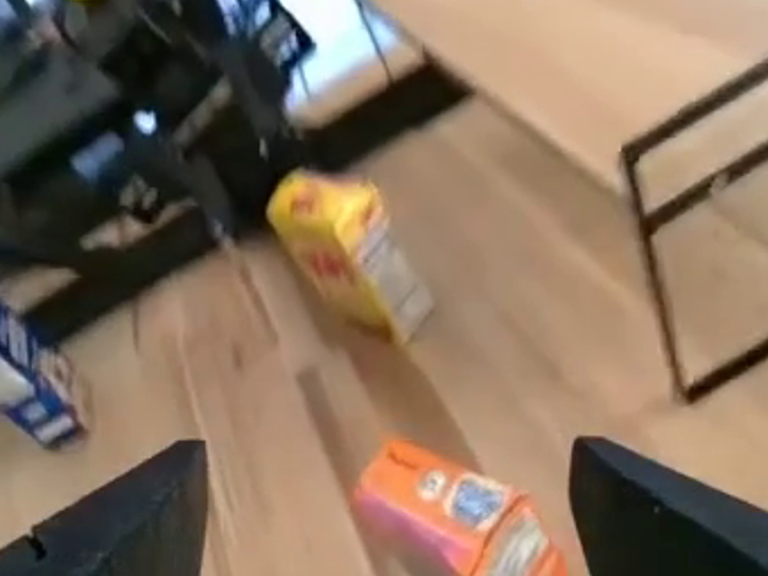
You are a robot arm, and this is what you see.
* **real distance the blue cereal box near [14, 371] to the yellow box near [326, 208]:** 11.6 inches
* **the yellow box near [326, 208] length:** 5.5 inches
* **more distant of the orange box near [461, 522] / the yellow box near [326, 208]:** the yellow box
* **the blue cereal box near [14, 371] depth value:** 23.0 inches
